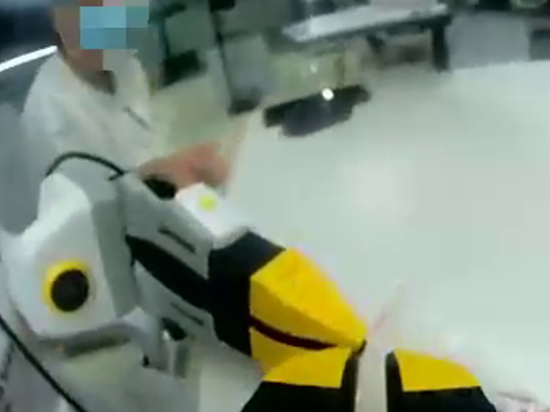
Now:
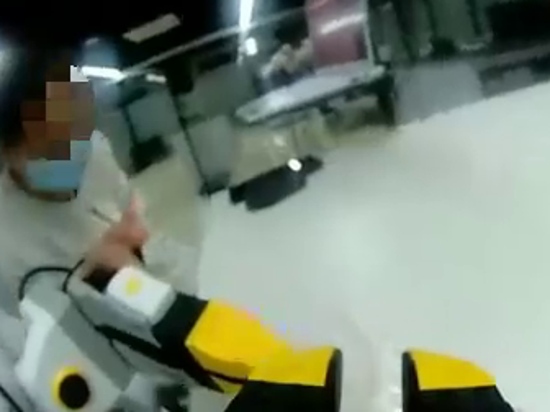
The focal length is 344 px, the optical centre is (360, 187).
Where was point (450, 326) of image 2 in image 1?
[491, 294]
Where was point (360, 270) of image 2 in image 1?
[400, 216]
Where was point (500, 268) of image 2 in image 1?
[546, 241]
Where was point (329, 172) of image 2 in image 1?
[374, 106]
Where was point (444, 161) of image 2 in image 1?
[494, 114]
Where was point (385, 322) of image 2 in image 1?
[423, 278]
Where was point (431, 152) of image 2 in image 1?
[480, 103]
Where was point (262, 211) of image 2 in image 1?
[297, 137]
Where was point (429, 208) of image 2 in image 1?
[477, 161]
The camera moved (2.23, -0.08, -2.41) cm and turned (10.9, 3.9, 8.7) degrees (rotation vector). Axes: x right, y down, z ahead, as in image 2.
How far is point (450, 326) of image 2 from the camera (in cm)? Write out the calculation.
Match in image 1: (491, 294)
Lens distortion: too large to triangulate
Estimated depth ≈ 22.4 cm
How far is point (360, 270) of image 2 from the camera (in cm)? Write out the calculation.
Match in image 1: (400, 216)
Lens distortion: small
Corrected for the turn = (400, 216) rotated by (-10.9, -3.9, -8.7) degrees = (386, 278)
Disparity in x = 386 - 360 = 26 px
Pixels from centre = 386 - 360 = 26 px
Depth = (focal length · move right - pixels from centre · move ahead) / disparity = (344 · 2.23 - 26 · (-2.41)) / 26 = (767.12 - (-62.66)) / 26 = 829.78 / 26 = 31.9 cm
